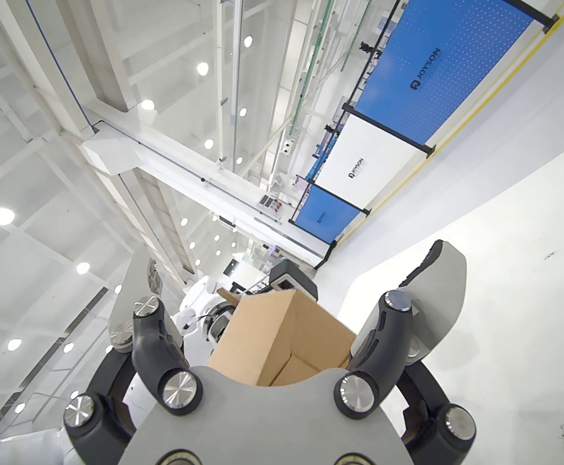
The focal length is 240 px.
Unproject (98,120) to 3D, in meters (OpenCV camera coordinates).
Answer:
(-2.358, -1.426, 2.909)

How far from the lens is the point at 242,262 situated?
16.825ft

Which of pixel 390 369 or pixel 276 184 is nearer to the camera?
pixel 390 369

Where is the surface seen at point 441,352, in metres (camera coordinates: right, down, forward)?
(0.206, 0.157, 0.303)

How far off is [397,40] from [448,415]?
117.15 inches

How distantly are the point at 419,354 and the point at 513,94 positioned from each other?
8.542ft

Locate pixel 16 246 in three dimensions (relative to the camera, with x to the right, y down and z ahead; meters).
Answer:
(-3.443, 0.186, 2.869)

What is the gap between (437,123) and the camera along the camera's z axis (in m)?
2.461

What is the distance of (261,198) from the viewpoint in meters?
3.809

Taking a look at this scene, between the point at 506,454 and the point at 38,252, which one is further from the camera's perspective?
the point at 38,252

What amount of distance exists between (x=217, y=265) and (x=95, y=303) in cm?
237.0

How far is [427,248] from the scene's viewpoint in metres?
0.468

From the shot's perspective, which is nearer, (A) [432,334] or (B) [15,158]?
(A) [432,334]

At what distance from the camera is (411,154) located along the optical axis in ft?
9.411

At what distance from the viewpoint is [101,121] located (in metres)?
2.933

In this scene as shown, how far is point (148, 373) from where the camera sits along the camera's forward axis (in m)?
0.064

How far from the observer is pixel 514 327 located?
0.228m

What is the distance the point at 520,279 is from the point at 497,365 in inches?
3.83

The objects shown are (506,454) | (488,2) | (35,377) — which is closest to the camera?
(506,454)

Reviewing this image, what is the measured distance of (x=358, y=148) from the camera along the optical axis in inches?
121.38

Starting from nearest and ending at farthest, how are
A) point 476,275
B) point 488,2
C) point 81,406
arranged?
point 81,406, point 476,275, point 488,2

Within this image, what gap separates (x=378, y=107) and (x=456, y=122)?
81.2cm

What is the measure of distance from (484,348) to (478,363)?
1.8 centimetres
